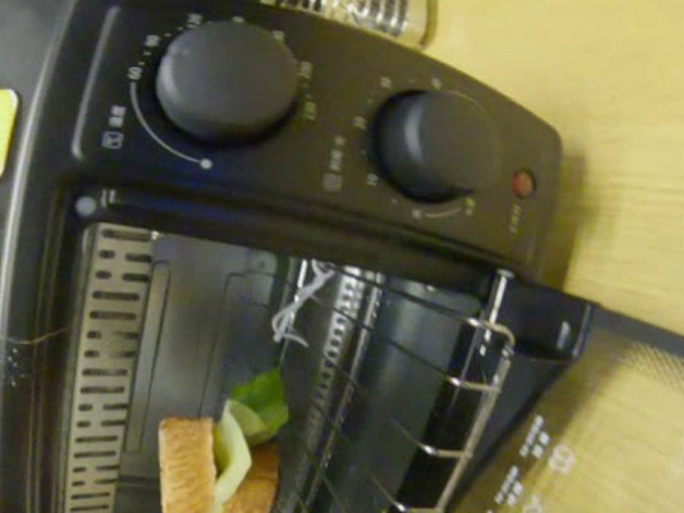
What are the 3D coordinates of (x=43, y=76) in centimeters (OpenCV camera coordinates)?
(-7.1, -5.9, 10.7)

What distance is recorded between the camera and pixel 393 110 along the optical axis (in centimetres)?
13.8

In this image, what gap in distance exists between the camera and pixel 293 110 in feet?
0.410

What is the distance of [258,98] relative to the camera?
11.4 cm

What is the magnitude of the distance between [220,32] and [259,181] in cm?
4.6

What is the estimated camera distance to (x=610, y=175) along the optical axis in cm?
18.3

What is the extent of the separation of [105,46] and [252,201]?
0.062 m

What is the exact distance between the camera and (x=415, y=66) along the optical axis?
0.469ft

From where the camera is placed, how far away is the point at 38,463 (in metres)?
0.113

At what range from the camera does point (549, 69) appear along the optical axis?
0.724 ft

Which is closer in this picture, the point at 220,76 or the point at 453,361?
the point at 220,76

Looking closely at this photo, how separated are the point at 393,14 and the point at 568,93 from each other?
157 millimetres

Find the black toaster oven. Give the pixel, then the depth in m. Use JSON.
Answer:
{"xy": [287, 148], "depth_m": 0.128}

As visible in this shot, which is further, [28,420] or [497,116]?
[497,116]

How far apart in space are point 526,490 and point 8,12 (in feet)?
2.501

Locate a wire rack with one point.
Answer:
(424, 407)

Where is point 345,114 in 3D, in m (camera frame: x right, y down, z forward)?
(0.003, -0.045, 0.134)

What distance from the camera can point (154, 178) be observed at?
0.381 ft
